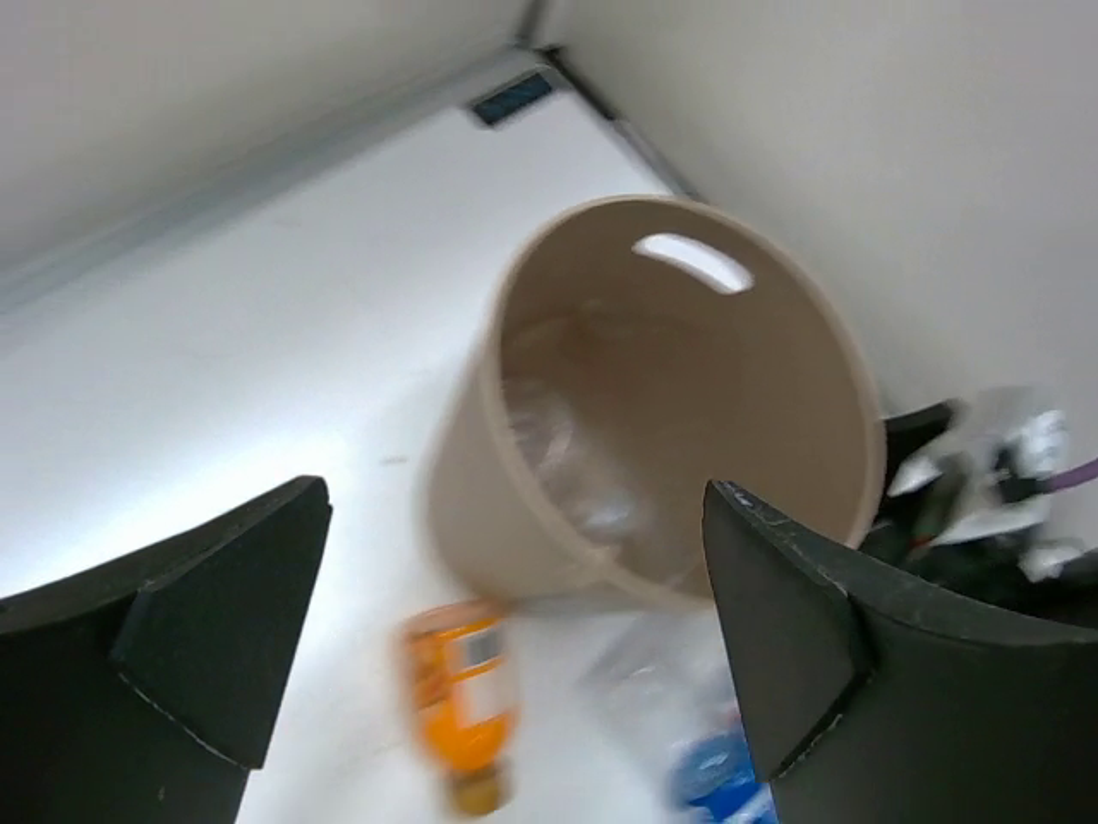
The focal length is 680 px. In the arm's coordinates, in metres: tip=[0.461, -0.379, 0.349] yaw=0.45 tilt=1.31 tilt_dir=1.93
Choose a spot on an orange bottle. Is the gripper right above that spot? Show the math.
Orange bottle: at (458, 677)
Spot straight below the gripper: (358, 632)
Error right in the picture ≈ 0.053 m
Error up in the picture ≈ -0.029 m
Picture right, in the arm's axes = (cos(yaw), sin(yaw)) = (cos(0.45), sin(0.45)) = (0.900, 0.435)
Picture up, in the arm's axes = (-sin(yaw), cos(yaw)) = (-0.435, 0.900)
Move = error right × picture right + error up × picture up = 0.053 × (0.900, 0.435) + (-0.029) × (-0.435, 0.900) = (0.060, -0.003) m
Goal = tip + move = (0.461, -0.379) + (0.060, -0.003) = (0.521, -0.382) m
Distance to move = √(0.060² + (-0.003)²) = 0.060 m
Lined up (within 0.02 m)? 0.060 ≥ 0.02, so no
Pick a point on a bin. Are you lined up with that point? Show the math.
Bin: at (657, 335)
Spot straight below the gripper: (358, 632)
Error right in the picture ≈ 0.141 m
Error up in the picture ≈ 0.161 m
Picture right, in the arm's axes = (cos(yaw), sin(yaw)) = (cos(0.45), sin(0.45)) = (0.900, 0.435)
Picture up, in the arm's axes = (-sin(yaw), cos(yaw)) = (-0.435, 0.900)
Move = error right × picture right + error up × picture up = 0.141 × (0.900, 0.435) + 0.161 × (-0.435, 0.900) = (0.057, 0.206) m
Goal = tip + move = (0.461, -0.379) + (0.057, 0.206) = (0.518, -0.173) m
Distance to move = √(0.057² + 0.206²) = 0.214 m
Lined up (within 0.02 m)? 0.214 ≥ 0.02, so no
